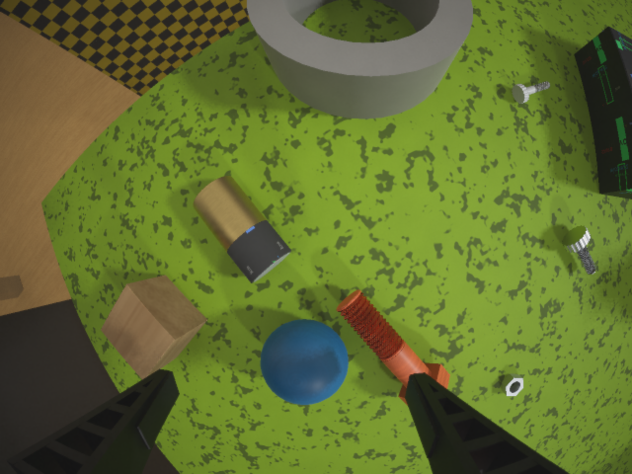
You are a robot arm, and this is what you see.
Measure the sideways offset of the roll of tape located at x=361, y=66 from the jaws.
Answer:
right 0.029 metres
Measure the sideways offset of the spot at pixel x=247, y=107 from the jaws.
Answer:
left 0.029 metres
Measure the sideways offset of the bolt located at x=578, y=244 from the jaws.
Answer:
right 0.161 metres
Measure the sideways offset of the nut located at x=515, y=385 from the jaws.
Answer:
right 0.137 metres
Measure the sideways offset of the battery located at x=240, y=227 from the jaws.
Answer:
left 0.024 metres
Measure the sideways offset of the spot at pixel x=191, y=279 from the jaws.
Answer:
left 0.063 metres
